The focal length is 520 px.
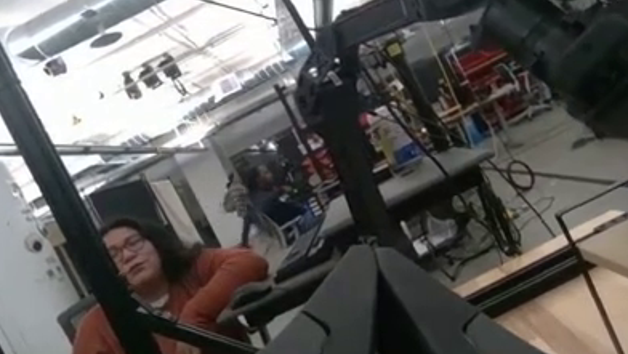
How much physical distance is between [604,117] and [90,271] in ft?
2.148

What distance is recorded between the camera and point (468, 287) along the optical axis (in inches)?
33.57

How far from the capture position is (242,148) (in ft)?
14.766

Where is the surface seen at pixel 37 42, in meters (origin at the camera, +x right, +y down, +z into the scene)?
(-1.837, -0.895, 3.492)

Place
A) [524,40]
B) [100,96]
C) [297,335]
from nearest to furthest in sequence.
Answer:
[297,335], [524,40], [100,96]

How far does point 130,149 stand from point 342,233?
350.0 centimetres

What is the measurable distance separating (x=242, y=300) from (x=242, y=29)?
11.736 ft

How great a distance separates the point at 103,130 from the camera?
4350mm

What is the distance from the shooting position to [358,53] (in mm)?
632

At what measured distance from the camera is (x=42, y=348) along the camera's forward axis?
11.731ft

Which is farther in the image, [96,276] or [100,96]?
[100,96]

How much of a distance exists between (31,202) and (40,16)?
1285 mm

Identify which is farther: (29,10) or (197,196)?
(197,196)

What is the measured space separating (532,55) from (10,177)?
13.151 feet

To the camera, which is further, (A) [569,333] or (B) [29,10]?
(B) [29,10]

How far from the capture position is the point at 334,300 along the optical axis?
7.9cm

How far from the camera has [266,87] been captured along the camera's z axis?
454.4 cm

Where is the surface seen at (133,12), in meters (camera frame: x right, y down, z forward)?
(-1.231, -1.129, 3.586)

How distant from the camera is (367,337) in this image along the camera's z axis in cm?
6.8

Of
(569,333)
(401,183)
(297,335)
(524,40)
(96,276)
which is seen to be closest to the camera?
(297,335)

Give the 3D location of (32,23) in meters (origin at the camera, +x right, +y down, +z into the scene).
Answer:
(-1.852, -1.013, 3.458)

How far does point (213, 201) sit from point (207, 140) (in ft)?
1.719

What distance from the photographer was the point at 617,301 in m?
0.633
